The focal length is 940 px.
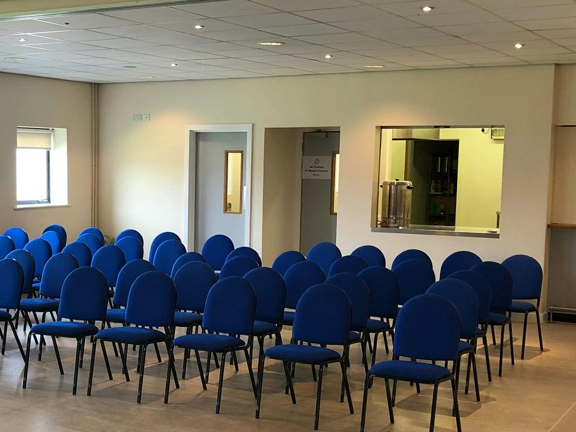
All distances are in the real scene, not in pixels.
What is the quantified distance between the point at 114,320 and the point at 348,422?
2485 mm

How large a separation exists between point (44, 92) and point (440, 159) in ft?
19.9

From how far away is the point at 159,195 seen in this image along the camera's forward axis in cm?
1445

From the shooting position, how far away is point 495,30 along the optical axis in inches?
359

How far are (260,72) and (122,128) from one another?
114 inches

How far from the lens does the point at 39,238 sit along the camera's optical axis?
10.8 m

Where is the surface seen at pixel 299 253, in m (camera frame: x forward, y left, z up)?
(9.98, -0.11, -0.40)

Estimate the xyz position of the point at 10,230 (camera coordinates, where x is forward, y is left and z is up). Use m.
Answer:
(12.08, 3.66, -0.18)

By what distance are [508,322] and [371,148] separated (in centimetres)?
438

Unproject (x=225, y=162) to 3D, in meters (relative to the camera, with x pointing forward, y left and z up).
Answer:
(14.22, 0.95, 0.81)

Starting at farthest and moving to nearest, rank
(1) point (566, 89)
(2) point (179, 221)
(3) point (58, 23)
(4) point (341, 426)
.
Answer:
(2) point (179, 221)
(1) point (566, 89)
(3) point (58, 23)
(4) point (341, 426)

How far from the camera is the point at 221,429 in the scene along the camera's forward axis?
650 cm

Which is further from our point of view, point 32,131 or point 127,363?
point 32,131

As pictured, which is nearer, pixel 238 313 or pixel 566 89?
pixel 238 313

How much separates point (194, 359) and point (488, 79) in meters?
5.62

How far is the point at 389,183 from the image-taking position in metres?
13.1

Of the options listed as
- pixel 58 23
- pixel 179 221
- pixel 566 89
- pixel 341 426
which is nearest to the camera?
pixel 341 426

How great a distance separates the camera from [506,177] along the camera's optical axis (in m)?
12.2

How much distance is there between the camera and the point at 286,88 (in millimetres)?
13429

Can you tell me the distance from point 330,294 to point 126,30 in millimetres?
3573

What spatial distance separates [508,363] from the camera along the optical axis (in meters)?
9.33

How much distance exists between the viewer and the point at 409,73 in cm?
1260

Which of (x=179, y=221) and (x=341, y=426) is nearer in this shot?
(x=341, y=426)
